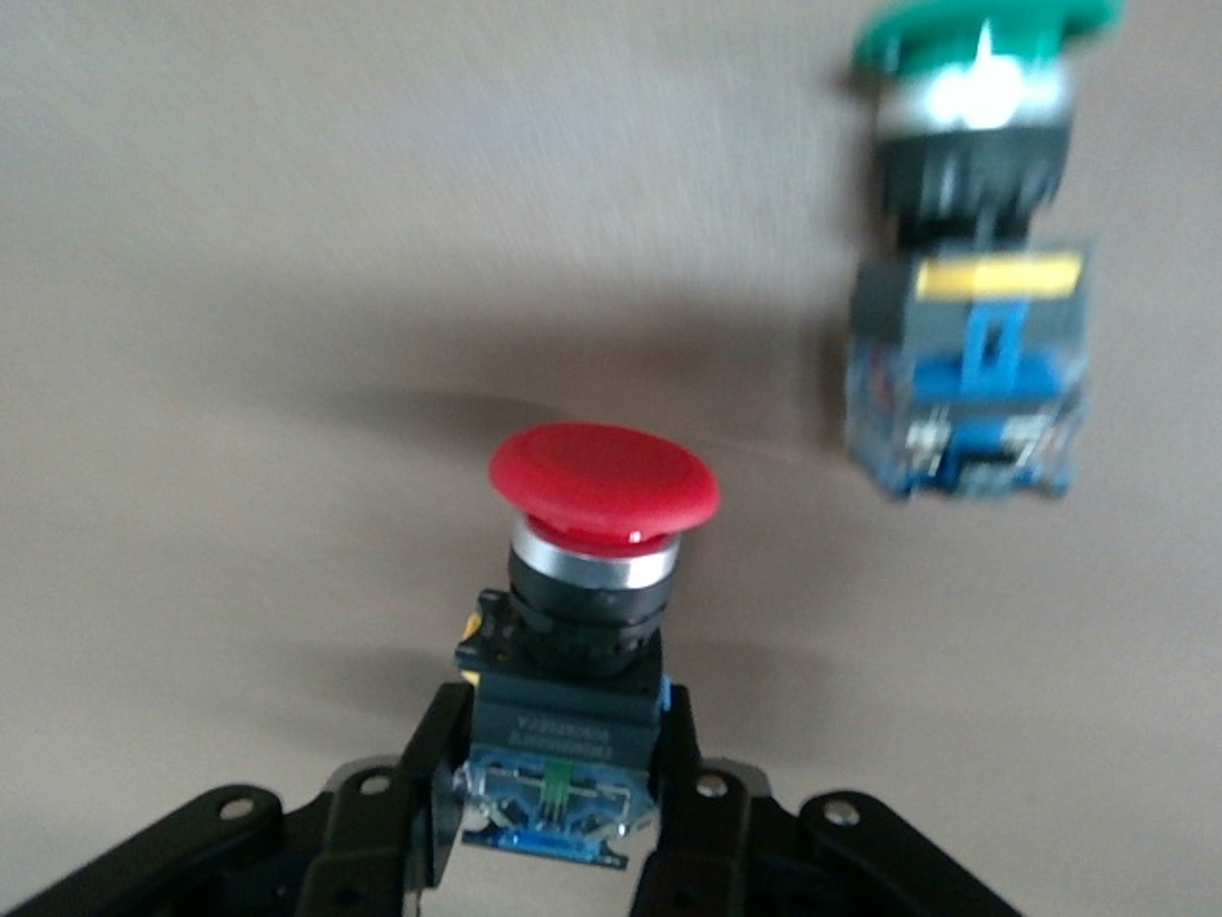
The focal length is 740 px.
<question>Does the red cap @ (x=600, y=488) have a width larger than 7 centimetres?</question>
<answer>No.</answer>
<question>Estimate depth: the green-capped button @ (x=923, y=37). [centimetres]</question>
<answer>11.2 centimetres.</answer>
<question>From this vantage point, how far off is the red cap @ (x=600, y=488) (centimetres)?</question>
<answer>11.8 centimetres.</answer>
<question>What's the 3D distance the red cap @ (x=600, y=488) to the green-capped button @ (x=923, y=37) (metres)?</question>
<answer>0.085 metres.</answer>
